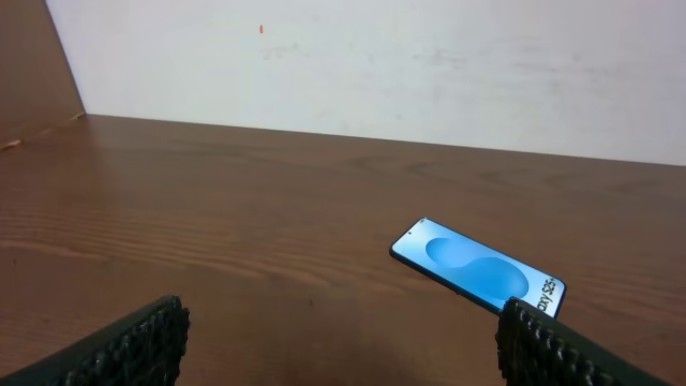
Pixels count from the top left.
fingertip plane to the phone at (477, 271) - 19.7 cm
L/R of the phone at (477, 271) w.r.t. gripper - right
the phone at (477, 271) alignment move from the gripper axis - 12.7 cm to the right, 14.3 cm down
